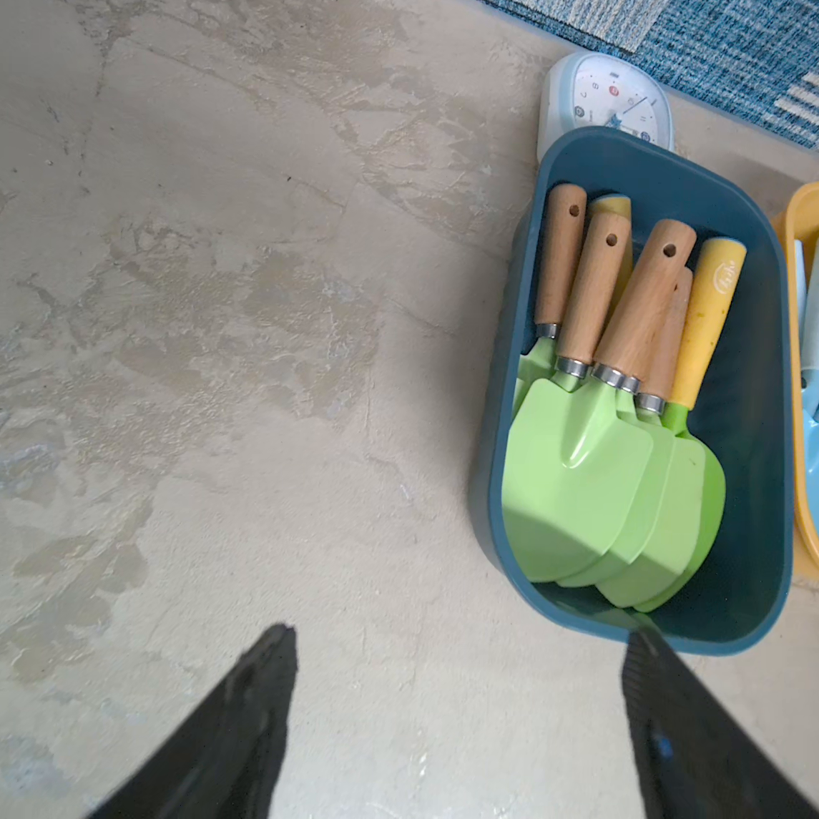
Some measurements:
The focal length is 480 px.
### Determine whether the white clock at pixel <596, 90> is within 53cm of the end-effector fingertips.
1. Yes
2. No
1

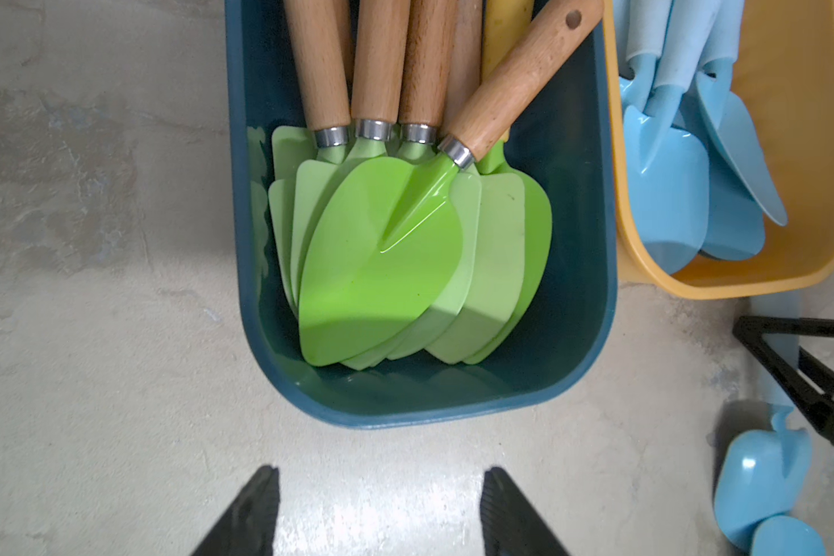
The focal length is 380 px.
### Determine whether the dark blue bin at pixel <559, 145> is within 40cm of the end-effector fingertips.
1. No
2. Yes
2

